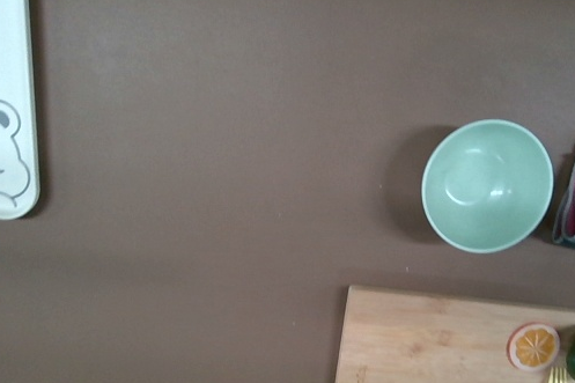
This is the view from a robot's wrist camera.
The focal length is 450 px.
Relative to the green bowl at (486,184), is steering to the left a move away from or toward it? away from
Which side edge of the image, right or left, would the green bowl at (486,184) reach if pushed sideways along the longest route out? left
